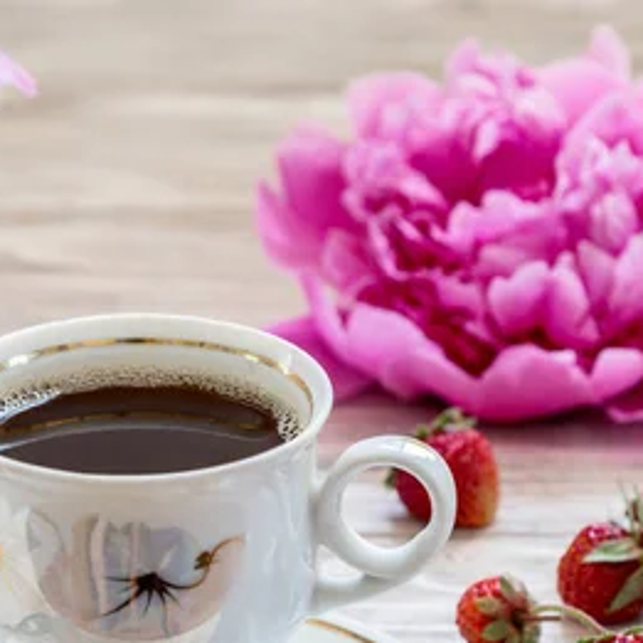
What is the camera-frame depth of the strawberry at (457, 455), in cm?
89.3
